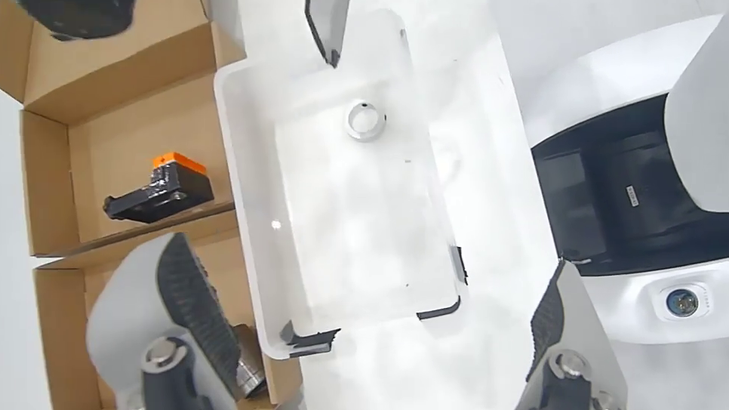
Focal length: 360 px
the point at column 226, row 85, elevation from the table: 9cm.
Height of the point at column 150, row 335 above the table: 34cm.
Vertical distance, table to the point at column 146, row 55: 5cm.
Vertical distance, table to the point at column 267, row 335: 9cm.
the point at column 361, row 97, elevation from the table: 0cm.
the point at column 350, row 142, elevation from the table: 0cm.
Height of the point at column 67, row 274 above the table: 2cm.
